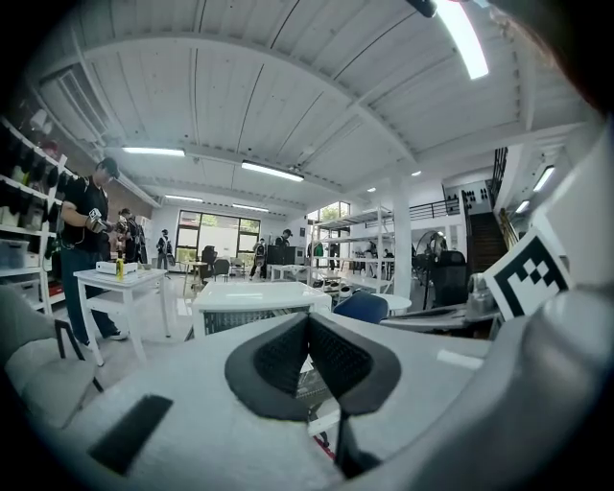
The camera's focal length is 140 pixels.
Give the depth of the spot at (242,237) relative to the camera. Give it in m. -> 4.77
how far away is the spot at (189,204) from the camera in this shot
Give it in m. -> 4.20
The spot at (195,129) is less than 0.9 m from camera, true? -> Nope.
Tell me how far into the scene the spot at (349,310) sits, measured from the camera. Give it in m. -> 0.88
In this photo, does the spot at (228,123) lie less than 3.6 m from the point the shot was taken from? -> Yep.
